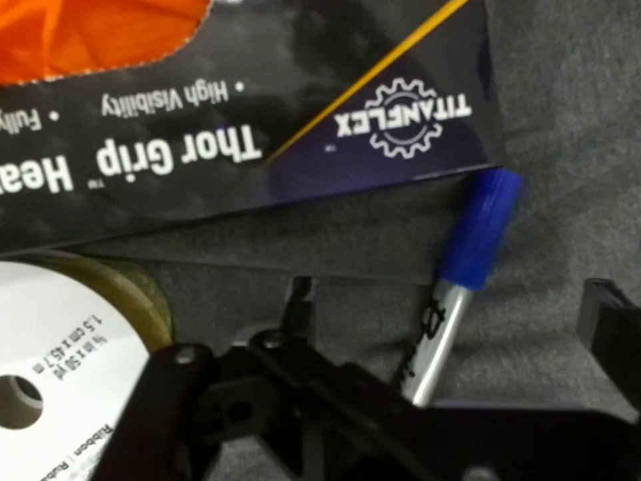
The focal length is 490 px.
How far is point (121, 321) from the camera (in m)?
0.169
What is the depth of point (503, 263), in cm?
19.9
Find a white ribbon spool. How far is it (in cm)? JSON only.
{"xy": [69, 334], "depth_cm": 16.8}
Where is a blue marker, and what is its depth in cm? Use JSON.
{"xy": [480, 230], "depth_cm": 18.2}
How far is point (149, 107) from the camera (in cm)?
12.4
